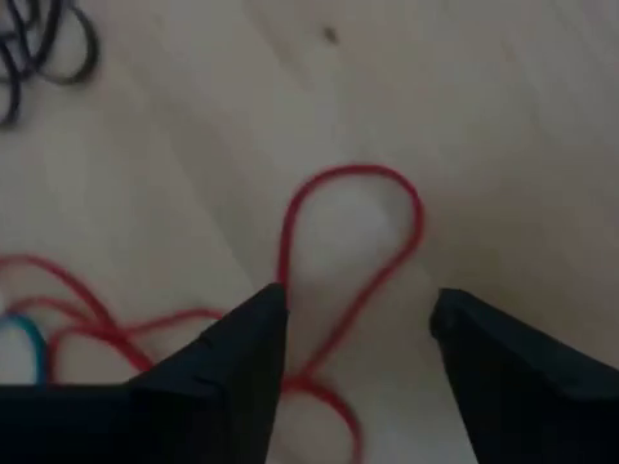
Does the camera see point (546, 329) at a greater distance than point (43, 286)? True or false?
False
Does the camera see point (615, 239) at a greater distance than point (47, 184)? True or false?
False
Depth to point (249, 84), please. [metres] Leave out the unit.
0.114
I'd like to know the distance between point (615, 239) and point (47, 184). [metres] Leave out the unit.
0.157
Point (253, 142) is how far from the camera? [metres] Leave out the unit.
0.113
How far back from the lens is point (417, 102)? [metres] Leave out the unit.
0.102
